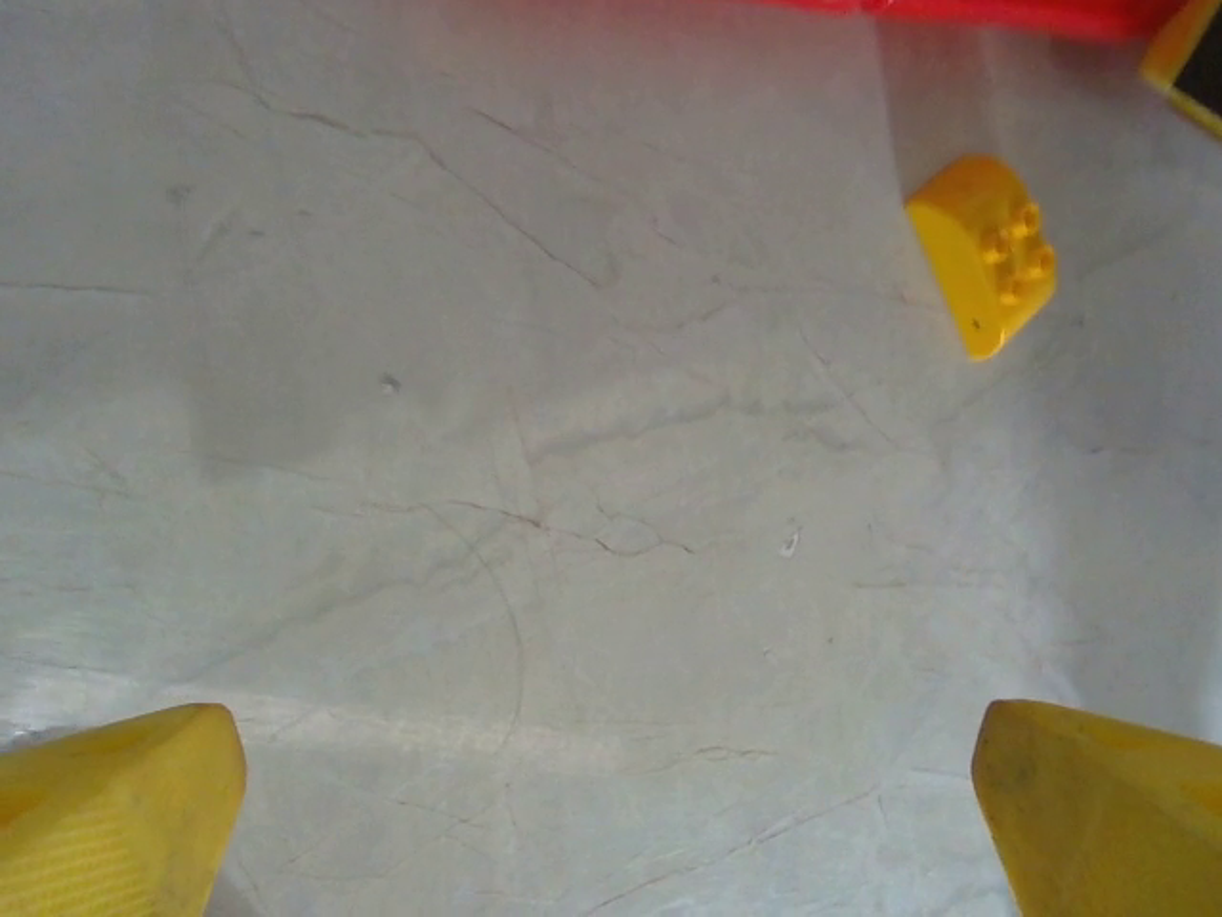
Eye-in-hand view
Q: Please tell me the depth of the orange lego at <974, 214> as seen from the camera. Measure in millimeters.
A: Approximately 240 millimeters
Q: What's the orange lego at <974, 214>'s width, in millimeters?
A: Approximately 36 millimeters
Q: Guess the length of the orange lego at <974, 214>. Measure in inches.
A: Approximately 2.4 inches
